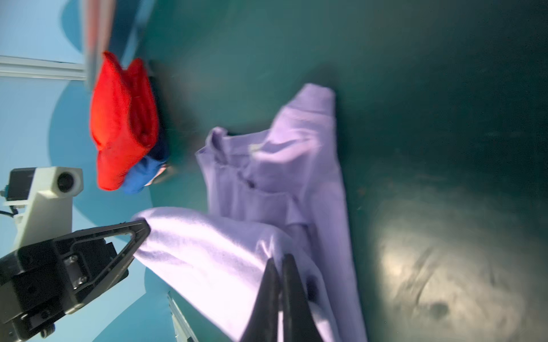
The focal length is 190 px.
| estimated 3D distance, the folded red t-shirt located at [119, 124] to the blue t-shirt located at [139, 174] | 9.9 centimetres. |
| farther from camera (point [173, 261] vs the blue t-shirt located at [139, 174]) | The blue t-shirt located at [139, 174]. |
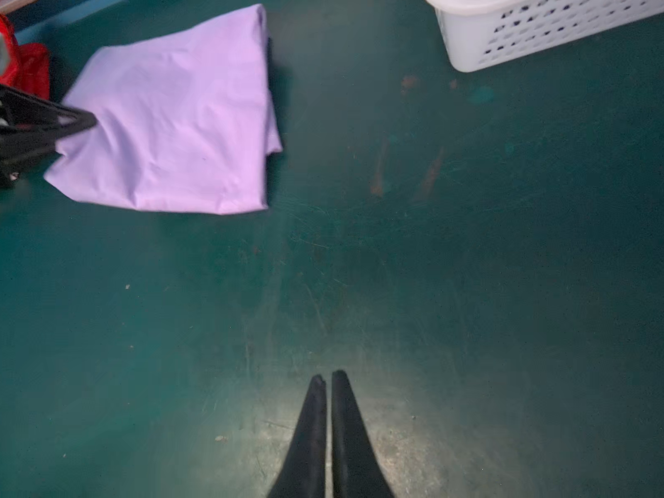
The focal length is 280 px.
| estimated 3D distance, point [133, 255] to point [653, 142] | 49.3 centimetres. |
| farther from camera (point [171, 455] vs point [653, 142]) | Point [171, 455]. |
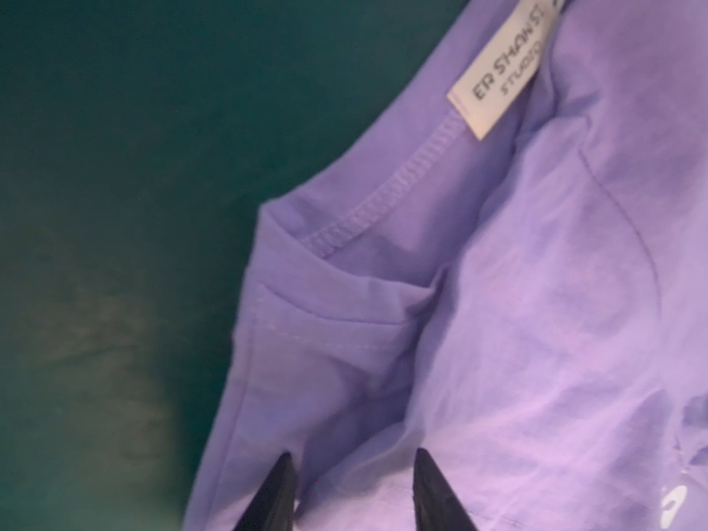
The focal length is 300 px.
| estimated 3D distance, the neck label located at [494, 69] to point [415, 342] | 7.7 centimetres. |
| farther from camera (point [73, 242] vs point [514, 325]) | Point [514, 325]. |
